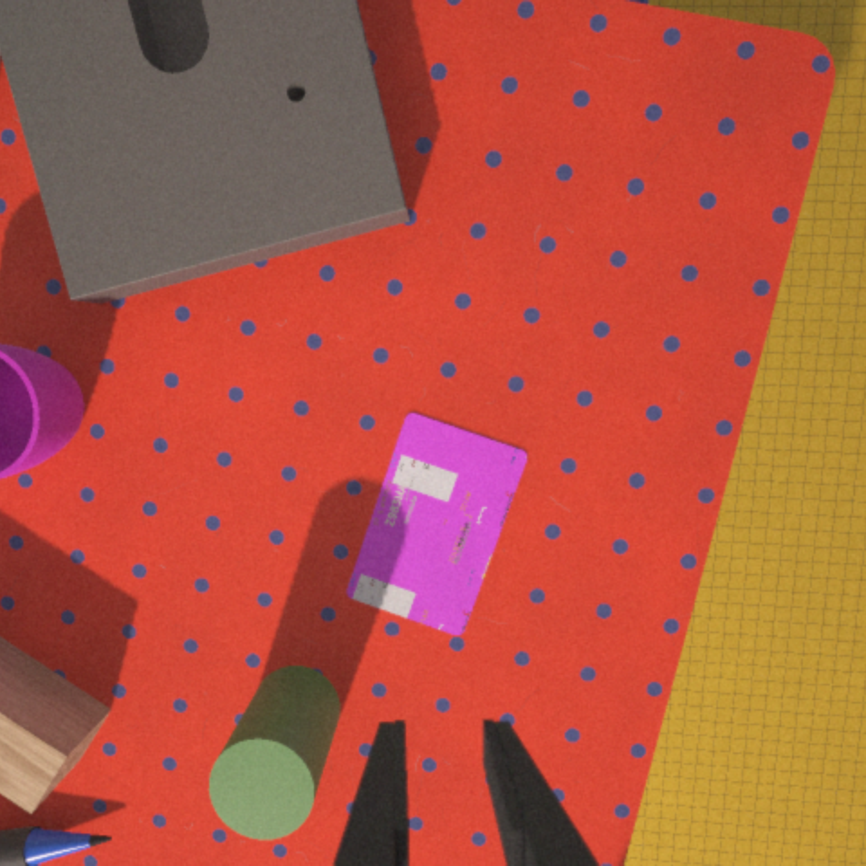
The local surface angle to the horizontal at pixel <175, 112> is 0 deg.
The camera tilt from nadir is 7 deg.
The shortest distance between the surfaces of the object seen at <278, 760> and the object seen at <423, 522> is 38 millimeters.
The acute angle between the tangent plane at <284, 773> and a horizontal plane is 0 deg.
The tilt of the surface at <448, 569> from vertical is 90 deg.
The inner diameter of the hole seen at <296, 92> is 7 millimeters.
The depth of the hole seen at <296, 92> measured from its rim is 14 millimeters.
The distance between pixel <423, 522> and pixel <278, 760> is 109 millimeters.
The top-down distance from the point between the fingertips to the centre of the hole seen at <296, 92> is 184 millimeters.
